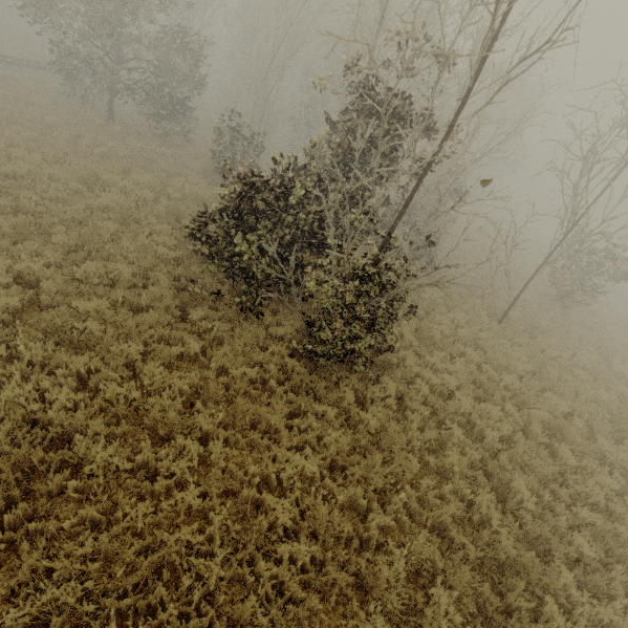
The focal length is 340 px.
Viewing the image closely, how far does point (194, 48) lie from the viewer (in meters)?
19.1

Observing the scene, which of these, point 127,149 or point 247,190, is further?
point 127,149

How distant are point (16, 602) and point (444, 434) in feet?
23.6

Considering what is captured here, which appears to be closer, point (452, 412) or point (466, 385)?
point (452, 412)

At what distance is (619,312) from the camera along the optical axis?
22.2 m

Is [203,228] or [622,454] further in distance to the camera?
[622,454]

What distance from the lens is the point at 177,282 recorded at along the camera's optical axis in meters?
8.95

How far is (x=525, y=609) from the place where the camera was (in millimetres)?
5084

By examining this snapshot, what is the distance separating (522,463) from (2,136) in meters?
20.8

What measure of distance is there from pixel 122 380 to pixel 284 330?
12.1 feet

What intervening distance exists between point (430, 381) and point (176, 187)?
1282cm

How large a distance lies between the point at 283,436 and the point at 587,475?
7.79 meters

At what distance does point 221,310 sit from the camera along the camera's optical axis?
8.48 meters

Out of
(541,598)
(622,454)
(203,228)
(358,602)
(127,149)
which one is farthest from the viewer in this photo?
(127,149)

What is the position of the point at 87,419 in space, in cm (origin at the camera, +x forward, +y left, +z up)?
(535, 358, -168)

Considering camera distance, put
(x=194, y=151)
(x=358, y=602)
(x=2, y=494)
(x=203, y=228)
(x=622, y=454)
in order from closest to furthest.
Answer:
1. (x=2, y=494)
2. (x=358, y=602)
3. (x=203, y=228)
4. (x=622, y=454)
5. (x=194, y=151)

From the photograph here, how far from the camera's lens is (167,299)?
25.3 feet

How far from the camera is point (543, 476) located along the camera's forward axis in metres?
7.03

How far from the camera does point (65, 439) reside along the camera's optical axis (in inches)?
200

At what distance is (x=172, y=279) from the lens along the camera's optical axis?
8.89 meters

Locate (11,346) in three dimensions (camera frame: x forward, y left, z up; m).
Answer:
(5.96, 5.28, -0.58)

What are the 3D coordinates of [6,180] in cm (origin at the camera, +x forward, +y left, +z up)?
(1009, 898, 388)

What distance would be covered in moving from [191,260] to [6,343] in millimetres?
4633
